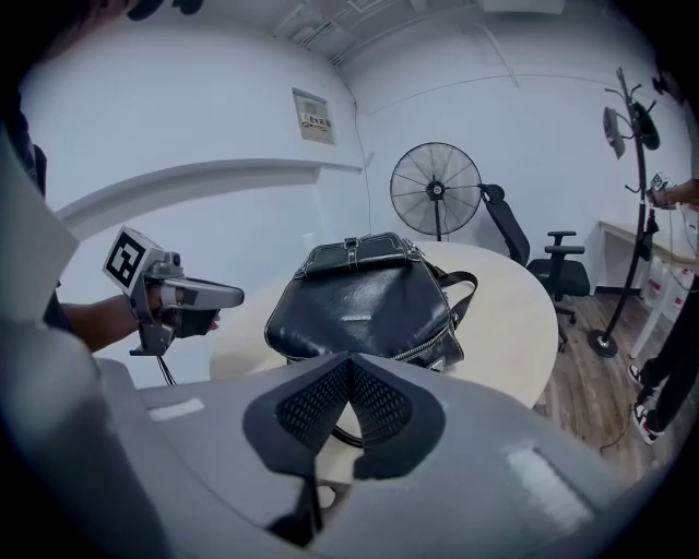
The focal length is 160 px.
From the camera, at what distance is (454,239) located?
1.411m

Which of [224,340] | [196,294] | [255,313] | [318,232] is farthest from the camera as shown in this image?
[318,232]

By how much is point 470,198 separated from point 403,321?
4.541 feet

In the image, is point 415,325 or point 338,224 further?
point 338,224

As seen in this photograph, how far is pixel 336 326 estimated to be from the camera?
0.693 feet

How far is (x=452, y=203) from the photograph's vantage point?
1.140 metres

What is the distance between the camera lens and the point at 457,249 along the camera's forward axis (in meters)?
0.592

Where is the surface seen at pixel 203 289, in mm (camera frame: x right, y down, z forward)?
(-178, 18, 162)

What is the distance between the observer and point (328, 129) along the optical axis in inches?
48.25

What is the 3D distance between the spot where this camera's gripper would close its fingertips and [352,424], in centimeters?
11.8

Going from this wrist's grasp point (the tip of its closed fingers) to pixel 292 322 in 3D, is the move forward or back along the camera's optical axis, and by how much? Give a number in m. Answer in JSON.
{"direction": "forward", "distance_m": 0.105}

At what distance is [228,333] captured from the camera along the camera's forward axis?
0.372 metres

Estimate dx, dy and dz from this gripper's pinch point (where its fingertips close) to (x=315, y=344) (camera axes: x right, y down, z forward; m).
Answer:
(-0.034, 0.030, 0.079)

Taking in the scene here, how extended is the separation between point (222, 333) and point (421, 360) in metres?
0.485

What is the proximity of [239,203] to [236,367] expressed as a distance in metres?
1.026

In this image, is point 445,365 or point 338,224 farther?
point 338,224

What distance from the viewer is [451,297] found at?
33.0 cm

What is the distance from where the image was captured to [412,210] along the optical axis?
1.290 m

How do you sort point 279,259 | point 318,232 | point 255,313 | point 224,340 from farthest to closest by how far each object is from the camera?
point 318,232
point 279,259
point 255,313
point 224,340

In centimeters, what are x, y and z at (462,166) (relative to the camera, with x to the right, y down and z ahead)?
(84.9, -82.1, 96.8)

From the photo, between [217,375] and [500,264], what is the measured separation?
76.4 centimetres

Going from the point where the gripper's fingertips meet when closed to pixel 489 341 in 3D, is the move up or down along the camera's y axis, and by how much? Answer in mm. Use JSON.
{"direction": "down", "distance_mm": 48}

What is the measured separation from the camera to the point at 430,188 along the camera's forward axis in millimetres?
1146

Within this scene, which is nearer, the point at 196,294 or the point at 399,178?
the point at 196,294

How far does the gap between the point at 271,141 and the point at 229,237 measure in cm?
70.1

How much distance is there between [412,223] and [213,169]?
1.502 metres

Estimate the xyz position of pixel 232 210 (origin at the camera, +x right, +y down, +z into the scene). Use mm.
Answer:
(-736, -406, 864)
